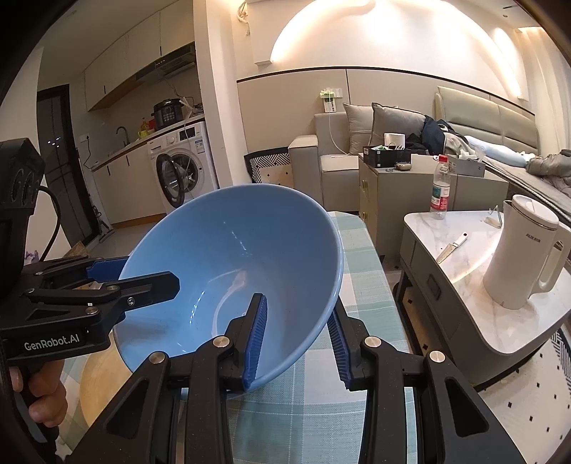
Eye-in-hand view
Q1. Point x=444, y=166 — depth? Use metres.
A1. 0.564

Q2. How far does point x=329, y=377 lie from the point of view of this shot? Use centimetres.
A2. 22.0

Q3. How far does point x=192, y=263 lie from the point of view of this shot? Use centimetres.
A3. 18.3

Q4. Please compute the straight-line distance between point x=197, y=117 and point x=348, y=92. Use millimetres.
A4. 1323

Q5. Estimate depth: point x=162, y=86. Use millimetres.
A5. 1526

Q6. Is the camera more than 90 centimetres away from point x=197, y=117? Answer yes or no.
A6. Yes.

